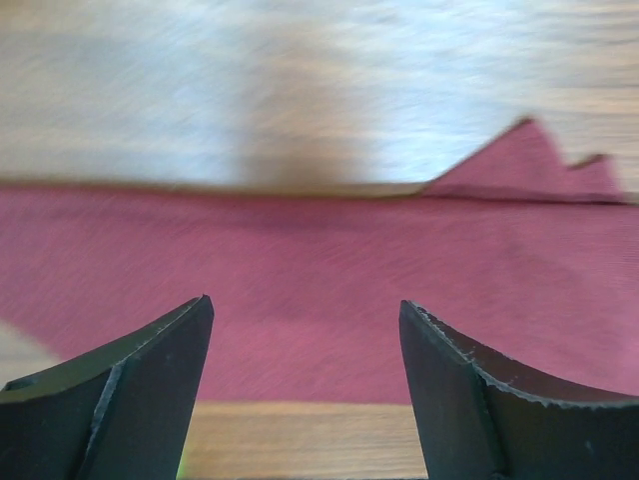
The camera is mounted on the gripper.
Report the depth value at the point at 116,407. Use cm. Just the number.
7.9
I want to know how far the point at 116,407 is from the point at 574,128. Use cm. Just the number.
23.0
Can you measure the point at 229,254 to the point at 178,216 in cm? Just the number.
3.5
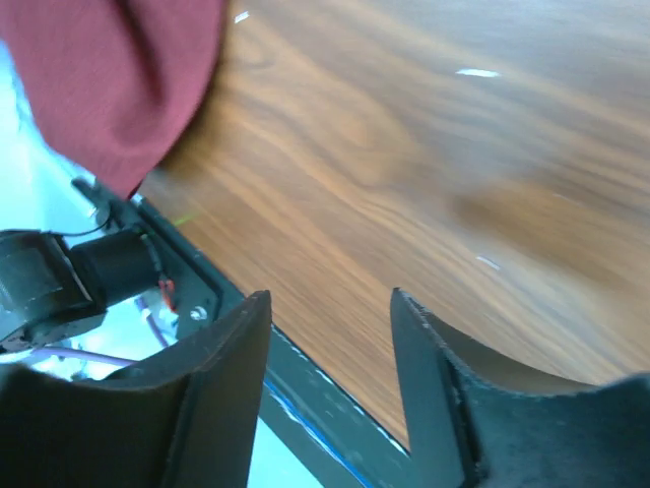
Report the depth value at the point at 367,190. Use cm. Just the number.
22.8
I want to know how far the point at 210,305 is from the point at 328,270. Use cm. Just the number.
14.3
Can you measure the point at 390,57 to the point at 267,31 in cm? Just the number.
8.4
